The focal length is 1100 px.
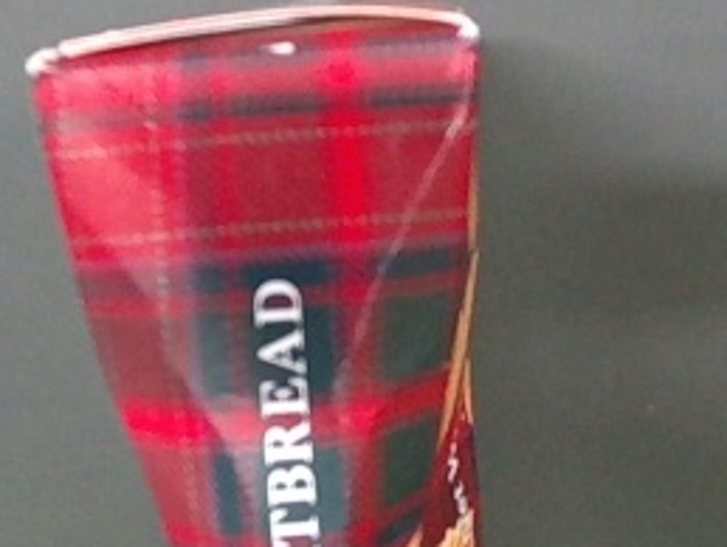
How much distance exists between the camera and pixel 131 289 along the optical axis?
0.319 ft

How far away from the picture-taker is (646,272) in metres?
0.248

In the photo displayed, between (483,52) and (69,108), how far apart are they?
0.153 metres

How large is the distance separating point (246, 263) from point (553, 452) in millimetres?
184

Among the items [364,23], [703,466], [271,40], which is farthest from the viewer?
[703,466]

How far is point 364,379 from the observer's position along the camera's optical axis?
3.90 inches

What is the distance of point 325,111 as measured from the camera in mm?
94

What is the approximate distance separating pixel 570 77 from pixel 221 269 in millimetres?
157

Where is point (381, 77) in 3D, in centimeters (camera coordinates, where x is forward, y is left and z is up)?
(9.5, -0.2, 1.7)

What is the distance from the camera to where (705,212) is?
0.242m

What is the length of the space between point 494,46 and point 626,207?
4.7 cm

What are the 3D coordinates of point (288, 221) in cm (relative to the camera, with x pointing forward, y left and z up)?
(9.5, 0.6, 0.5)

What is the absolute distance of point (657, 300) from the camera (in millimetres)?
250

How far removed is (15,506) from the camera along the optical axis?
28.2 cm

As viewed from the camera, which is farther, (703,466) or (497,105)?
(703,466)

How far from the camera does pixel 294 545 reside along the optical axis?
101 millimetres

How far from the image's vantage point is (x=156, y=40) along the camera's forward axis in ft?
0.308

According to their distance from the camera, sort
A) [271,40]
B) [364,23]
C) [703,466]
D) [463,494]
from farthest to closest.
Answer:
[703,466] > [364,23] > [463,494] > [271,40]

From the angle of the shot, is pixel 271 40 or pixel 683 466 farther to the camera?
pixel 683 466

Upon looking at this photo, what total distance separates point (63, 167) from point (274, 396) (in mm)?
27

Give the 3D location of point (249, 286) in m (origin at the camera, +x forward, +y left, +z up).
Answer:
(0.096, 0.010, -0.001)

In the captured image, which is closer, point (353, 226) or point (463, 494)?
point (353, 226)
